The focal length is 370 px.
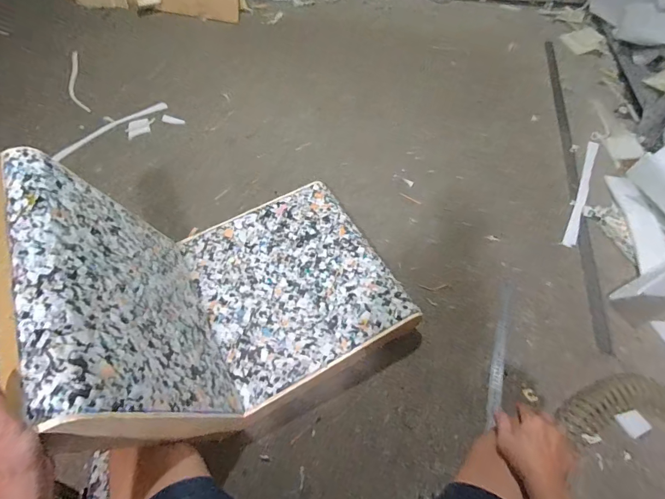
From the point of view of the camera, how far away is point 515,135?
54.25 inches

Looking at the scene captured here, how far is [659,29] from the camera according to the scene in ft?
4.547

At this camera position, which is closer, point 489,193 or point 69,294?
point 69,294

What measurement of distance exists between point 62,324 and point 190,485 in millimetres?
326

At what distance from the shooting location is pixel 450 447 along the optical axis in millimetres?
817

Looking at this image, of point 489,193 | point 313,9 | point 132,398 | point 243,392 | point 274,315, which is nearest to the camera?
point 132,398

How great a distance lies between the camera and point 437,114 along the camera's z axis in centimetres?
144.4

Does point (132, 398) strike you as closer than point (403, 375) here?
Yes

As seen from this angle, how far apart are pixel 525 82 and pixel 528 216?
791 mm

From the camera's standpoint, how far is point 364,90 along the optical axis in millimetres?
1603

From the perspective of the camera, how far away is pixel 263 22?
1.934 meters

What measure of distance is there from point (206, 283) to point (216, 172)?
1.680ft

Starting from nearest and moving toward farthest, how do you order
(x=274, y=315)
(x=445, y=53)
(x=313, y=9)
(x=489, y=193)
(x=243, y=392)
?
(x=243, y=392) < (x=274, y=315) < (x=489, y=193) < (x=445, y=53) < (x=313, y=9)

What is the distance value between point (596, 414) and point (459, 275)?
1.433 ft

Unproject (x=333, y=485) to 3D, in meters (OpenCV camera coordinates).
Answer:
(0.002, 0.487, 0.771)

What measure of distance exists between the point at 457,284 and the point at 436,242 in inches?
5.85

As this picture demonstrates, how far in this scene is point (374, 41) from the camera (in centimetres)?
183.3

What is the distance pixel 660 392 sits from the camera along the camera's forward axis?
85.0cm

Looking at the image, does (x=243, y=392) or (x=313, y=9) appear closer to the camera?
(x=243, y=392)

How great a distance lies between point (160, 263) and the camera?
0.835 meters

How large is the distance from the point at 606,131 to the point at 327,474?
153.6 cm

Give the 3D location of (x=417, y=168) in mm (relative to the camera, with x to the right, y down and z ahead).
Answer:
(300, -286, 1292)

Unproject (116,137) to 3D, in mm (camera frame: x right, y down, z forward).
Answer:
(-817, -424, 1379)
